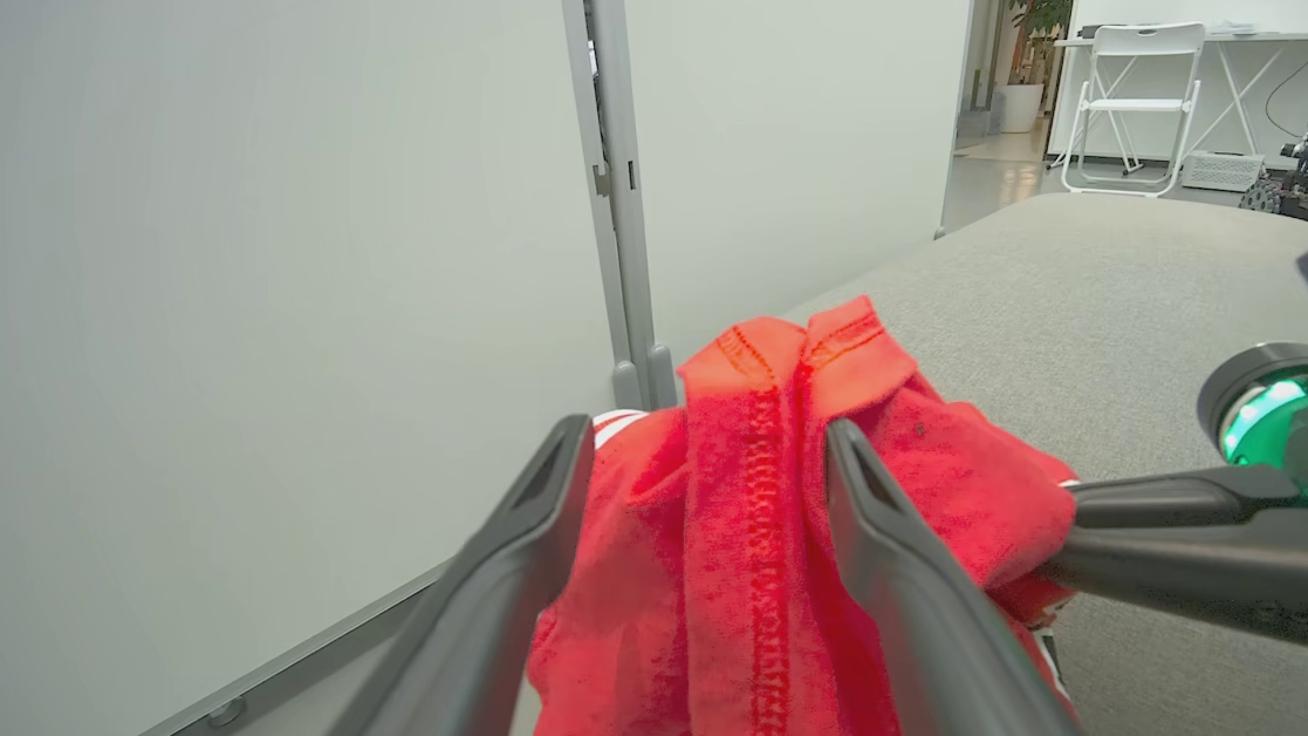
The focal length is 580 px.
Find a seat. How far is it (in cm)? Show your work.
Position in the image: (1175, 39)
Edges: (1081, 94), (1189, 120)
Size in the image = sqrt((1189 - 1081)**2 + (120 - 94)**2) = 111 px
Physical size ~ 48.1 cm
Depth = focal length * physical size / size in the image = 580 * 48.1 / 111 = 251.3 cm
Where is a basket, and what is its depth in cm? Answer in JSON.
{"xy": [1221, 171], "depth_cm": 250.8}
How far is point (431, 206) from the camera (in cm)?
55.7
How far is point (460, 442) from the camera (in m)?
0.661
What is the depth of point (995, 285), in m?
0.594
